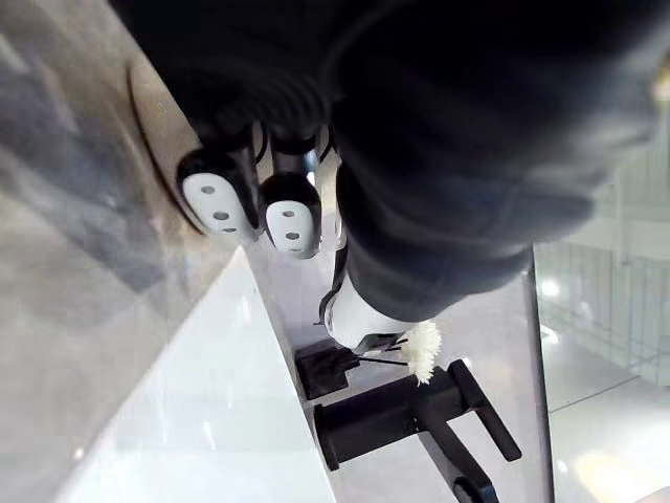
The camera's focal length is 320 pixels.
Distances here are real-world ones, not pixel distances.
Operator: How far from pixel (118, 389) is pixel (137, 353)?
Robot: Roughly 1.0 cm.
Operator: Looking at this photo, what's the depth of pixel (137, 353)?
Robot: It's about 8.2 cm away.
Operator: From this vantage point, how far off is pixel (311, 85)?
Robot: About 6.8 cm.
